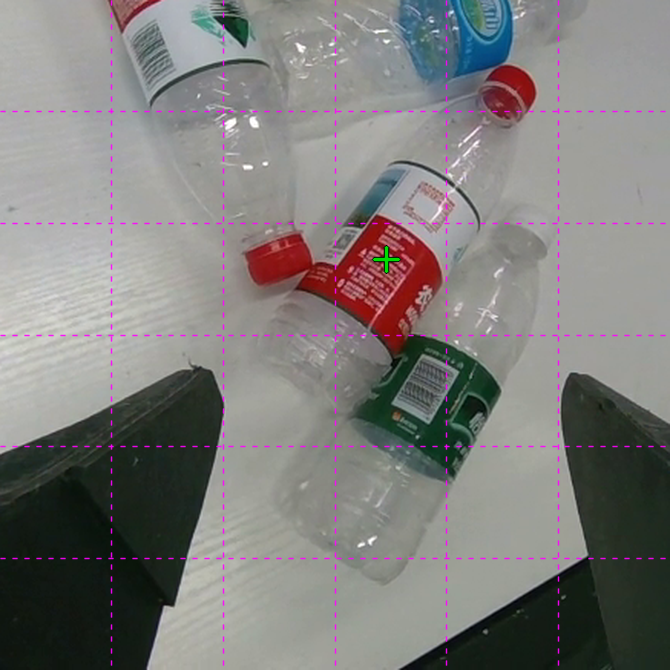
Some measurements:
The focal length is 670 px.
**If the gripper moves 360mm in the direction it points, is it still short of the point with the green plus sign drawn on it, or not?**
No

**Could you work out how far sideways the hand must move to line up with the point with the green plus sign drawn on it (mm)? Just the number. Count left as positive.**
8

